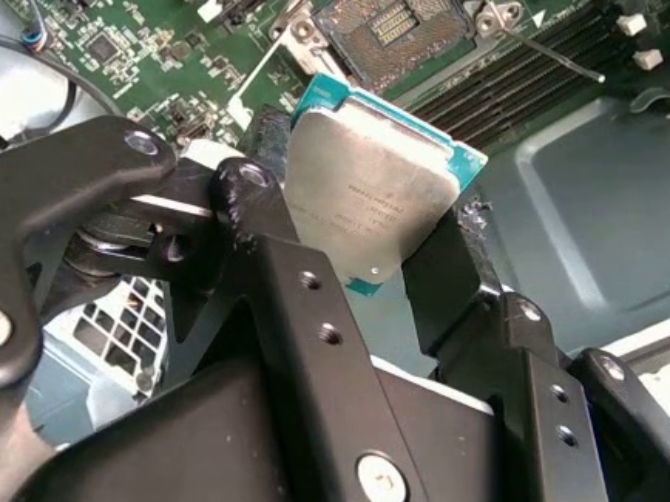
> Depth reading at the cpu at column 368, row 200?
~144 mm
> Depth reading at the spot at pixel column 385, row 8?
~275 mm
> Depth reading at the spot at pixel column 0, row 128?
~320 mm
